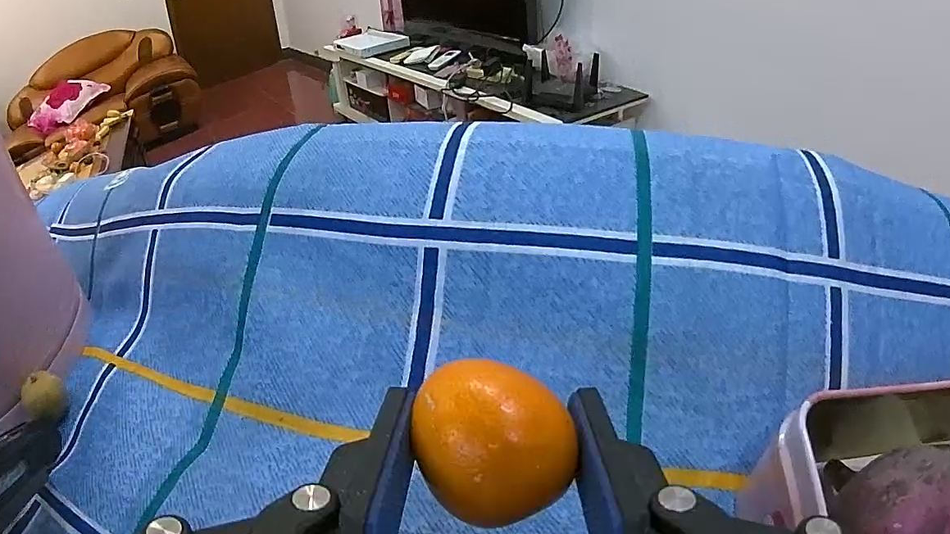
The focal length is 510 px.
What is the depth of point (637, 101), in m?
1.329
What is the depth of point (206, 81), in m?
3.493
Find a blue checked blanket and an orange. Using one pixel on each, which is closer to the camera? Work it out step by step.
Blue checked blanket: pixel (525, 282), depth ≈ 18.1 cm
Orange: pixel (494, 441), depth ≈ 9.5 cm
Depths: 9.5 < 18.1
Closer: orange
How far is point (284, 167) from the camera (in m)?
0.214
